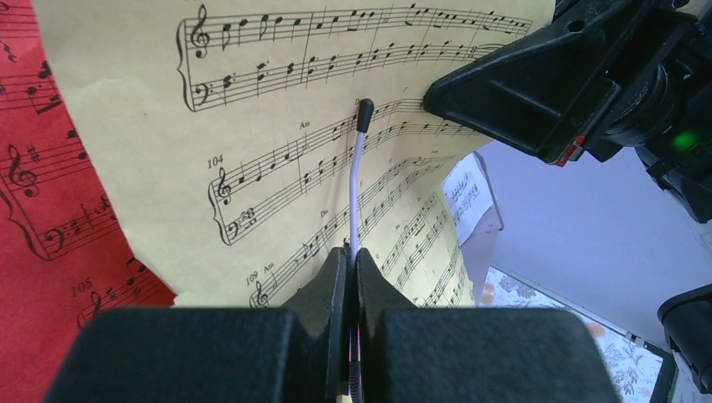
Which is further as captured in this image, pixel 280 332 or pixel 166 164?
pixel 166 164

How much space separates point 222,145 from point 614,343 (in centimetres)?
95.5

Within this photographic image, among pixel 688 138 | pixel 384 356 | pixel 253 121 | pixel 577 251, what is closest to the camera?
pixel 384 356

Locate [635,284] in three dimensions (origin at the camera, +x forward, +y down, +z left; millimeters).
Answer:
(804, 178, -625)

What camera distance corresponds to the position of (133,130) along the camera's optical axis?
83 mm

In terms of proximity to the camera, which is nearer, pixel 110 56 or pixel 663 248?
pixel 110 56

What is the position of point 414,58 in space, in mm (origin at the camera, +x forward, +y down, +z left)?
(155, -64, -24)

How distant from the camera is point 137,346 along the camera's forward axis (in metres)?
0.032

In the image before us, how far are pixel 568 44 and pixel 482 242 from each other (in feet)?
0.717

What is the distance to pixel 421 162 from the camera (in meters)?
0.214

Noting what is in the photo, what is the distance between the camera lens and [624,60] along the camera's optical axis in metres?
0.186

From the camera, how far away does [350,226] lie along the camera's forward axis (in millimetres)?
153

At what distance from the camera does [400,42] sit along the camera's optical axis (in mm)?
144

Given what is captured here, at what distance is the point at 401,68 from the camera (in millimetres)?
155

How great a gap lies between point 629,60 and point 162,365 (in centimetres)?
23.7

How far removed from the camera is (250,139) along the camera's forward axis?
11.0cm
